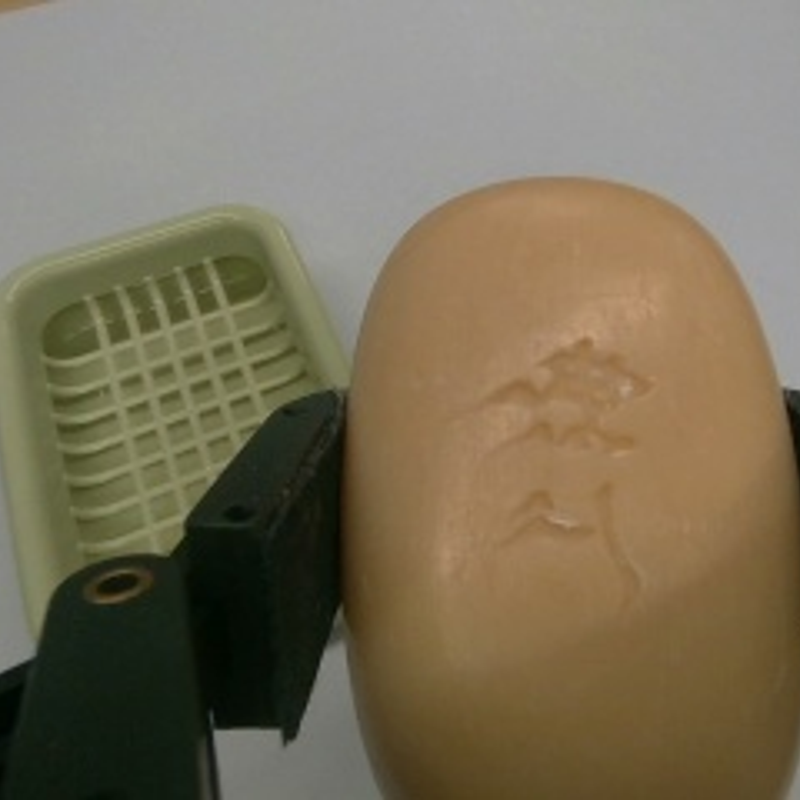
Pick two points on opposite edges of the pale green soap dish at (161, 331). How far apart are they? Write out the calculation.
Physical size: about 8.5 cm
Edge pixels: (5, 460), (318, 304)
Apparent size = sqrt((318 - 5)^2 + (460 - 304)^2) = 350 px
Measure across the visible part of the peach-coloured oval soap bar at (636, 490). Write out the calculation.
Physical size: about 5.2 cm
Edge pixels: (348, 490), (798, 490)
Apparent size = 798 - 348 = 450 px
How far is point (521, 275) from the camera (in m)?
0.084
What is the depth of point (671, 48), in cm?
30.7
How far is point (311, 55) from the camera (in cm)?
29.8
